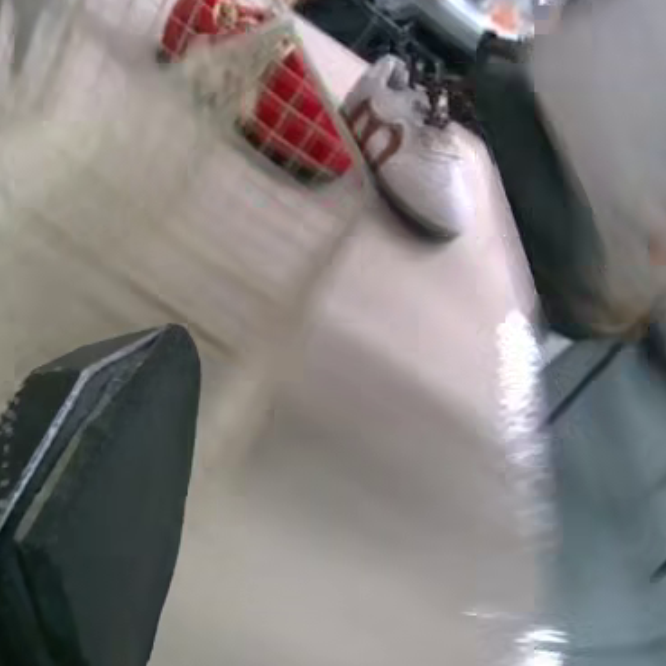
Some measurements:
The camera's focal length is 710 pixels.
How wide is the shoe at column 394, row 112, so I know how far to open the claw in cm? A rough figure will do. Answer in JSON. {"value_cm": 7}
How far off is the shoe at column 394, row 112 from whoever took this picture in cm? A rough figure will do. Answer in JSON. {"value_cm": 51}
